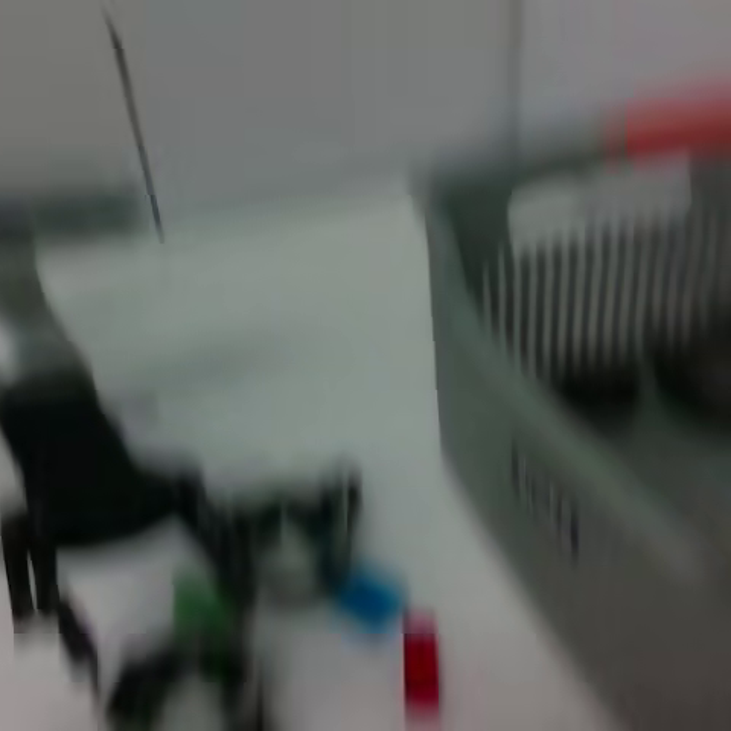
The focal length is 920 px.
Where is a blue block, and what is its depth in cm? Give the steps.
Pixel: (370, 597)
Edge pixels: (346, 583), (400, 619)
Apparent size = sqrt((400 - 346)**2 + (619 - 583)**2) = 65 px
Real size ~ 3.8 cm
Distance from the camera = focal length * real size / apparent size = 920 * 3.8 / 65 = 53.8 cm
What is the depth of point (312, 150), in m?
0.832
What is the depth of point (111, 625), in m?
0.533
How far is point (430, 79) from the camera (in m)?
0.819
